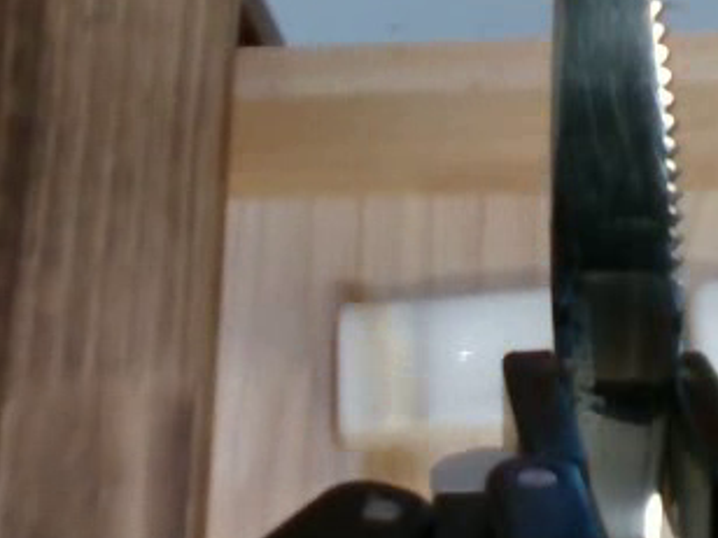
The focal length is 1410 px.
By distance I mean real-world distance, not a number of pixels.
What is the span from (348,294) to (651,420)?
292mm

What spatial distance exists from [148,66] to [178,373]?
0.084 metres

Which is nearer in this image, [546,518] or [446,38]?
[546,518]

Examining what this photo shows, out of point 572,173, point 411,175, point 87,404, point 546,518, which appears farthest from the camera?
point 411,175

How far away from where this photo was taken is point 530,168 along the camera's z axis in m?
0.437

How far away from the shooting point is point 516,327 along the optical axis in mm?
431

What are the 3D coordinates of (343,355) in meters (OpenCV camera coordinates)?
(-0.005, 0.027, 0.437)

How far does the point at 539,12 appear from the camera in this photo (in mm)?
508

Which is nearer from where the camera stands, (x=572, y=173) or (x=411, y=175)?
(x=572, y=173)

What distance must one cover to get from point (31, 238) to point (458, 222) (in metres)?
0.153

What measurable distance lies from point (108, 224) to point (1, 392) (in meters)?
0.049

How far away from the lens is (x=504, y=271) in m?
0.455

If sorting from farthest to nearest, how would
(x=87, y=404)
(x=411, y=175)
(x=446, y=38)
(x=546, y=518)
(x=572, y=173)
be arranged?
(x=446, y=38), (x=411, y=175), (x=87, y=404), (x=572, y=173), (x=546, y=518)

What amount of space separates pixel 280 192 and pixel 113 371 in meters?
0.131

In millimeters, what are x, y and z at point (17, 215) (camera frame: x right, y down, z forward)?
(-89, -14, 366)

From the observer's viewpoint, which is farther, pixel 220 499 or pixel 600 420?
pixel 220 499

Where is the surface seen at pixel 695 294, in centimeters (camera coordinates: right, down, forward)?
(10.2, 0.8, 43.0)

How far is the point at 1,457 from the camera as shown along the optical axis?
0.349 meters

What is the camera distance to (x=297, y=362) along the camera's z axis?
459 mm

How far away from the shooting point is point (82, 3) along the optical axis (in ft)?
1.248

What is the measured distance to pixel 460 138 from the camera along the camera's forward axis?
1.348ft

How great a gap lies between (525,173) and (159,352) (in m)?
0.145

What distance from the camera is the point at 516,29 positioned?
0.508 meters
